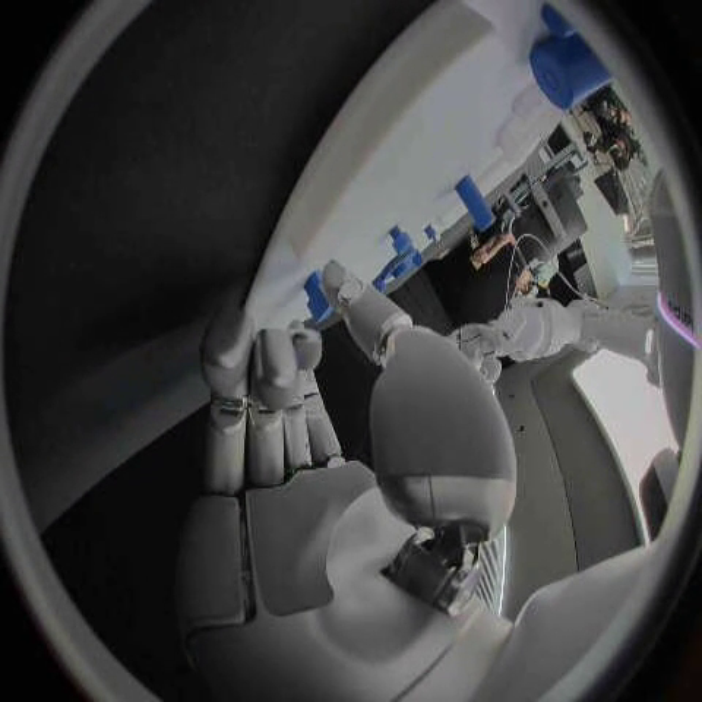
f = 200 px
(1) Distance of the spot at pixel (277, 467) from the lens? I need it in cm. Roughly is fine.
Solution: about 8 centimeters
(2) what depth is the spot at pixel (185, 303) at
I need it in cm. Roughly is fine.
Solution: about 7 centimeters
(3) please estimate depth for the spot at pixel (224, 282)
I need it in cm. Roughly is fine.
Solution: about 9 centimeters
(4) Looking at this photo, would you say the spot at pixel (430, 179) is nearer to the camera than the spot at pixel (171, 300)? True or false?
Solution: false
